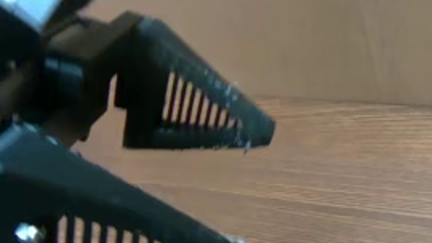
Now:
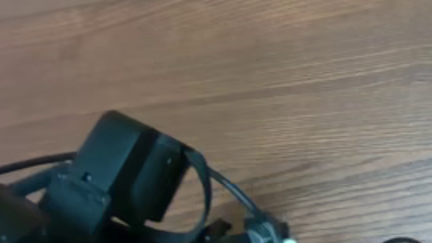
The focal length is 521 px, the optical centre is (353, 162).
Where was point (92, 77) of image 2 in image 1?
[228, 159]
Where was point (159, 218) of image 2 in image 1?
moved
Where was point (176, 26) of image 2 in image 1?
[320, 133]
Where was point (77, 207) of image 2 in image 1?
moved
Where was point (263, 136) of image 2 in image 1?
out of view
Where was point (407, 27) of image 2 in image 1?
out of view
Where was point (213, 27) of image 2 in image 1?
[355, 143]
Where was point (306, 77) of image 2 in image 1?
out of view
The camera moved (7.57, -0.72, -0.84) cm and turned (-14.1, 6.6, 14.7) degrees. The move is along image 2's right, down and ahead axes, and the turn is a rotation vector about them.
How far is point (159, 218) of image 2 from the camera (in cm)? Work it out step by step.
Match in image 1: it moved, so can't triangulate
Depth ≈ 34.7 cm
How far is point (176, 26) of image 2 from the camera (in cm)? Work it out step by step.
Match in image 1: (320, 133)
Lens distortion: small
Corrected for the turn = (320, 133) rotated by (14.1, -6.6, -14.7) degrees = (233, 18)
Disparity in x = 233 - 176 = 57 px
Pixels from centre = 233 - 353 = -120 px
Depth = (focal length · move right - pixels from centre · move ahead) / disparity = (521 · 7.57 - (-120) · (-0.84)) / 57 = (3943.97 - 100.8) / 57 = 3843.17 / 57 = 67.4 cm
